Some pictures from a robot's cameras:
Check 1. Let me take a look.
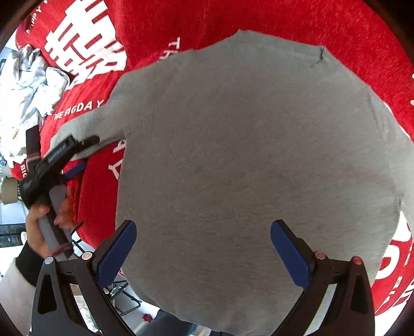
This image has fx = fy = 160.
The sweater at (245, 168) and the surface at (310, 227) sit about 8.7 centimetres from each other.
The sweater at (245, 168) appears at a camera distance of 14.5 centimetres.
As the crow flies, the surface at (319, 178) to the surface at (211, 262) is 13.4 centimetres.
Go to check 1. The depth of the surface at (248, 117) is 15.2 centimetres.
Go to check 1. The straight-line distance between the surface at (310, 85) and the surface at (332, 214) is 14.8 centimetres.
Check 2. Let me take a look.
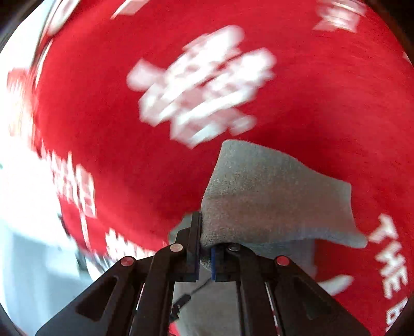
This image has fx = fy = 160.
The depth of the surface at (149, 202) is 36.8 centimetres.
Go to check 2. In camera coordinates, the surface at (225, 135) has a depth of 24.6 centimetres.
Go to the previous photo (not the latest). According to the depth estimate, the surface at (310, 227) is 11.8 centimetres from the camera.
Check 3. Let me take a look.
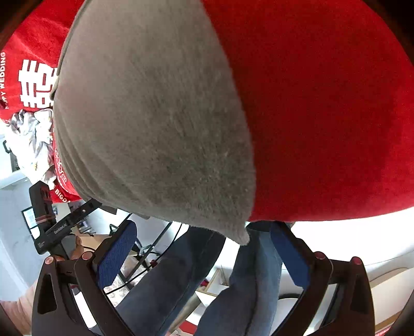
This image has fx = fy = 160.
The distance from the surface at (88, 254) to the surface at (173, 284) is 33.6 centimetres.
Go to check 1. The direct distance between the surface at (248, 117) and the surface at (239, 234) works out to 11.6 centimetres.
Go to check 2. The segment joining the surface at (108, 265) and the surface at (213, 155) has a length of 109.5 centimetres.
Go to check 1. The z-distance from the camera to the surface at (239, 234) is 13.8 centimetres.
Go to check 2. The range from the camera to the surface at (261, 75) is 18.1 centimetres.
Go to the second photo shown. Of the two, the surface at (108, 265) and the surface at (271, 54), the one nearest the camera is the surface at (271, 54).
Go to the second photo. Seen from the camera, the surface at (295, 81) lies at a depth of 17.4 centimetres.
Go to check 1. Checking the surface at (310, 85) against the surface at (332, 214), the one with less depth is the surface at (332, 214).
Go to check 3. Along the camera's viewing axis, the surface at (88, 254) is 6.3 centimetres out.
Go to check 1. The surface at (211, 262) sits 14.0 centimetres from the camera.
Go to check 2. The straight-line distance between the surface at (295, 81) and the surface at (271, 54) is 5.1 centimetres.
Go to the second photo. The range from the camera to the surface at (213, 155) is 26.8 centimetres.
